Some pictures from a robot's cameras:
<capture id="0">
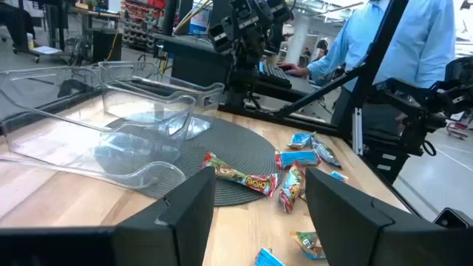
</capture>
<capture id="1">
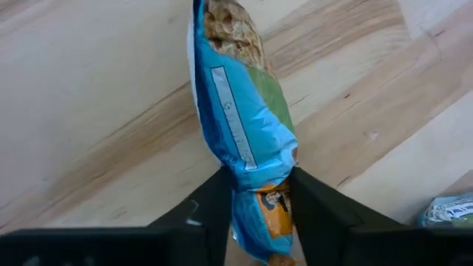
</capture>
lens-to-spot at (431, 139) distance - 12 cm.
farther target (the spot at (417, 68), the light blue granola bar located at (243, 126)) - The spot at (417, 68).
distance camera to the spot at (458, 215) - 12 cm.
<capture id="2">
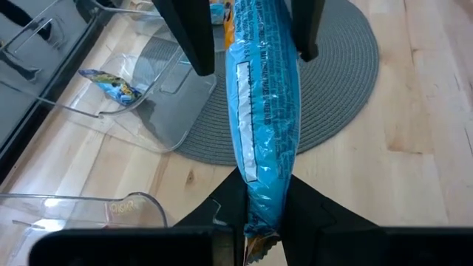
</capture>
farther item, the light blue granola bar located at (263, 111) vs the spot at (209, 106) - The spot at (209, 106).
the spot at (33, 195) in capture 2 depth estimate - 31 cm.
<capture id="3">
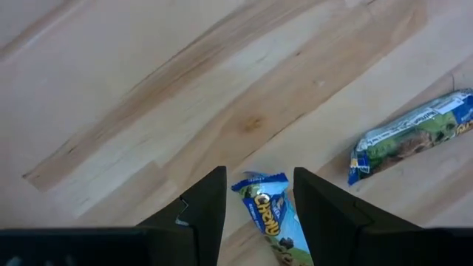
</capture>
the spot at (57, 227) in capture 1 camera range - 10 cm.
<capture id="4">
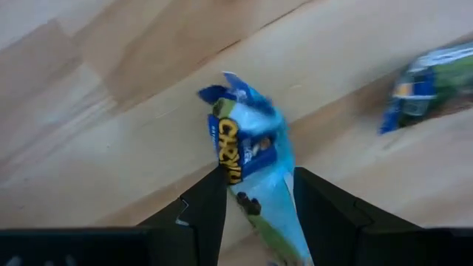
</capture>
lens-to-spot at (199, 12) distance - 10 cm.
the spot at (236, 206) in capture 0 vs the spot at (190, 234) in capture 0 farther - The spot at (236, 206) in capture 0.
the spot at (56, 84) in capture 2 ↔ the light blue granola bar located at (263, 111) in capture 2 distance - 46 cm.
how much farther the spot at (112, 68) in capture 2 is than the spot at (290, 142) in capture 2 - 33 cm.
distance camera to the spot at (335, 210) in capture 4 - 7 cm.
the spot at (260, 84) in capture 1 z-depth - 7 cm.
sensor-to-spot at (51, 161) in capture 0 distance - 29 cm.
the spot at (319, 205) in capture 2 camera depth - 7 cm.
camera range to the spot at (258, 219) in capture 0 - 28 cm.
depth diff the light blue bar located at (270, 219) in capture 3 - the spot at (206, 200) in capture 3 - 10 cm.
